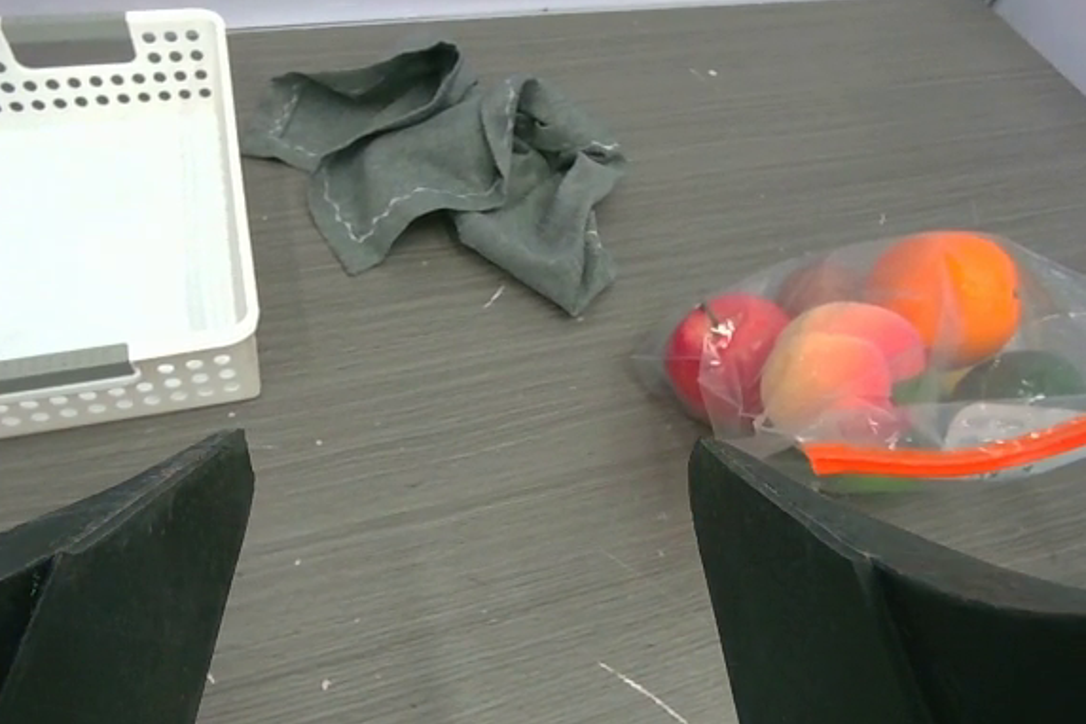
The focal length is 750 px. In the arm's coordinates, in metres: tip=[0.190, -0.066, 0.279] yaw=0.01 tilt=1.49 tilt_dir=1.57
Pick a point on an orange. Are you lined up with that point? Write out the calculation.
Orange: at (948, 279)
Where the gripper would land, going straight down: (413, 705)
Offset right in the picture ≈ 0.260 m
Offset up in the picture ≈ 0.184 m
Picture right, in the arm's axes = (cos(yaw), sin(yaw)) = (cos(0.01), sin(0.01)) = (1.000, 0.010)
Picture up, in the arm's axes = (-sin(yaw), cos(yaw)) = (-0.010, 1.000)
Move = offset right · picture right + offset up · picture up = 0.260 · (1.000, 0.010) + 0.184 · (-0.010, 1.000) = (0.258, 0.187) m
Goal = tip + move = (0.190, -0.066) + (0.258, 0.187) = (0.448, 0.121) m
Distance to move = √(0.258² + 0.187²) = 0.319 m
Lined up (within 0.02 m)? 0.319 ≥ 0.02, so no
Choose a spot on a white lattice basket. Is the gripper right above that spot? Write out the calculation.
White lattice basket: at (65, 283)
Where the gripper would land, going straight down: (413, 705)
Offset right in the picture ≈ -0.238 m
Offset up in the picture ≈ 0.239 m
Picture right, in the arm's axes = (cos(yaw), sin(yaw)) = (cos(0.01), sin(0.01)) = (1.000, 0.010)
Picture up, in the arm's axes = (-sin(yaw), cos(yaw)) = (-0.010, 1.000)
Move = offset right · picture right + offset up · picture up = -0.238 · (1.000, 0.010) + 0.239 · (-0.010, 1.000) = (-0.240, 0.237) m
Goal = tip + move = (0.190, -0.066) + (-0.240, 0.237) = (-0.050, 0.171) m
Distance to move = √((-0.240)² + 0.237²) = 0.337 m
Lined up (within 0.02 m)? 0.337 ≥ 0.02, so no
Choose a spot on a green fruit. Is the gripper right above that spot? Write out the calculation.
Green fruit: at (1020, 374)
Where the gripper would land, going straight down: (413, 705)
Offset right in the picture ≈ 0.296 m
Offset up in the picture ≈ 0.141 m
Picture right, in the arm's axes = (cos(yaw), sin(yaw)) = (cos(0.01), sin(0.01)) = (1.000, 0.010)
Picture up, in the arm's axes = (-sin(yaw), cos(yaw)) = (-0.010, 1.000)
Move = offset right · picture right + offset up · picture up = 0.296 · (1.000, 0.010) + 0.141 · (-0.010, 1.000) = (0.295, 0.144) m
Goal = tip + move = (0.190, -0.066) + (0.295, 0.144) = (0.485, 0.078) m
Distance to move = √(0.295² + 0.144²) = 0.328 m
Lined up (within 0.02 m)? 0.328 ≥ 0.02, so no
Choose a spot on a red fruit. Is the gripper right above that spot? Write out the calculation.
Red fruit: at (717, 351)
Where the gripper would land, going straight down: (413, 705)
Offset right in the picture ≈ 0.160 m
Offset up in the picture ≈ 0.178 m
Picture right, in the arm's axes = (cos(yaw), sin(yaw)) = (cos(0.01), sin(0.01)) = (1.000, 0.010)
Picture up, in the arm's axes = (-sin(yaw), cos(yaw)) = (-0.010, 1.000)
Move = offset right · picture right + offset up · picture up = 0.160 · (1.000, 0.010) + 0.178 · (-0.010, 1.000) = (0.158, 0.180) m
Goal = tip + move = (0.190, -0.066) + (0.158, 0.180) = (0.348, 0.114) m
Distance to move = √(0.158² + 0.180²) = 0.240 m
Lined up (within 0.02 m)? 0.240 ≥ 0.02, so no
